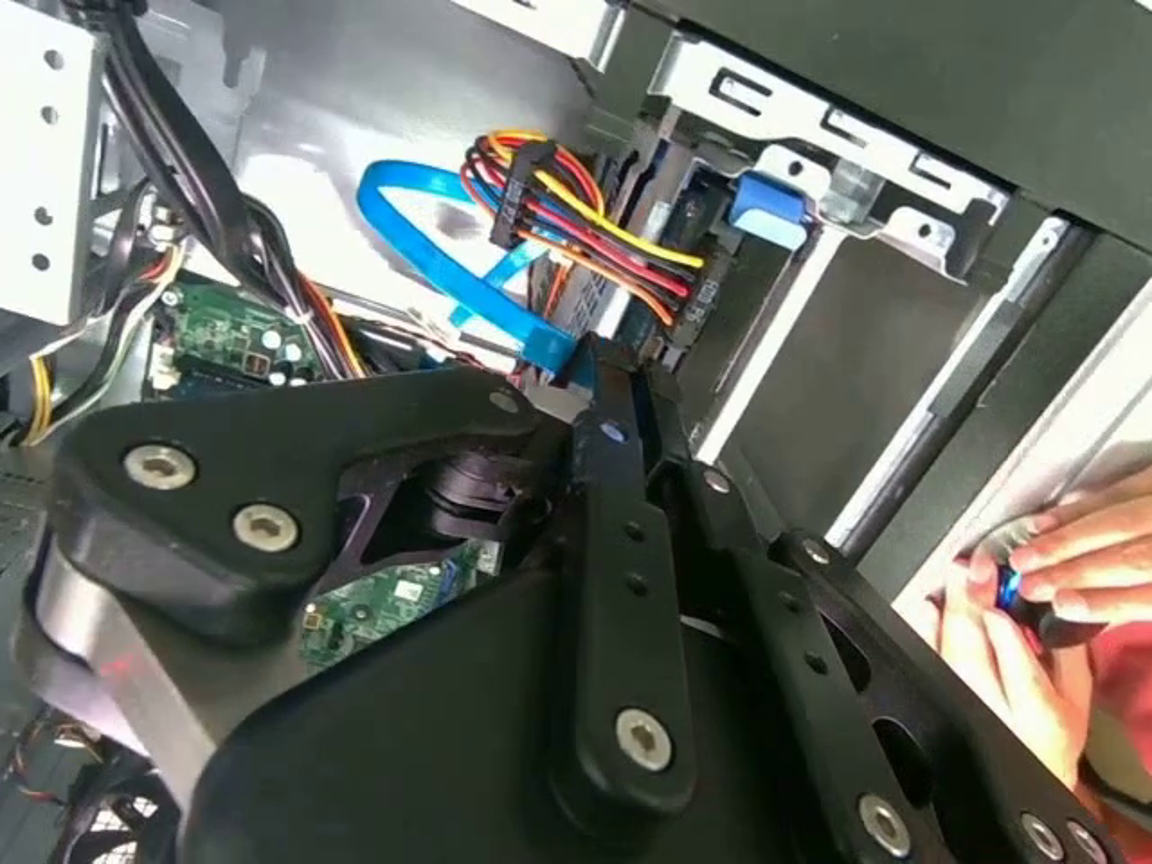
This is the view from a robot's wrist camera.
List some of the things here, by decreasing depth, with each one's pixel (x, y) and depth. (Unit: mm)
- green circuit board: [337, 625]; 396 mm
- green circuit board: [211, 337]; 310 mm
- multicolored wire bundle: [126, 319]; 300 mm
- blue flat cable: [517, 260]; 251 mm
- black cable bundle: [116, 269]; 228 mm
- black cable bundle: [184, 166]; 176 mm
- multicolored wire bundle: [562, 209]; 165 mm
- blue flat cable: [546, 346]; 154 mm

